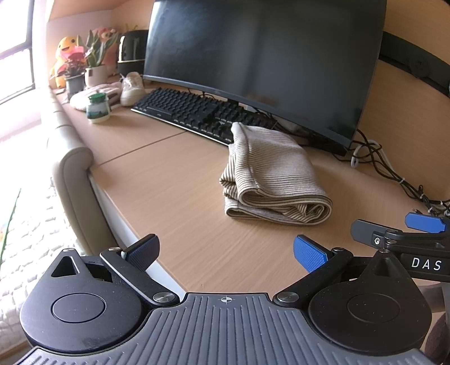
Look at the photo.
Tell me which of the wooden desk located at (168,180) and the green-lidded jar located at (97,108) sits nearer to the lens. The wooden desk.
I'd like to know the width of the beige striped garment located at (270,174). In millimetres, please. 143 millimetres.
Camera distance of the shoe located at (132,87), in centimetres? 60.0 centimetres.
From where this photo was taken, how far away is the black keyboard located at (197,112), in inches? 19.5 inches.
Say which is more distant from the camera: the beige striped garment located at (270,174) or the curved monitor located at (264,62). The curved monitor.
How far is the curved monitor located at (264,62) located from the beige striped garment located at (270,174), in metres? 0.261 metres.
